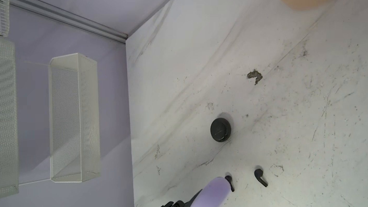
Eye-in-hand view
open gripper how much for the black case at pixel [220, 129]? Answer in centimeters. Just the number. 4.7
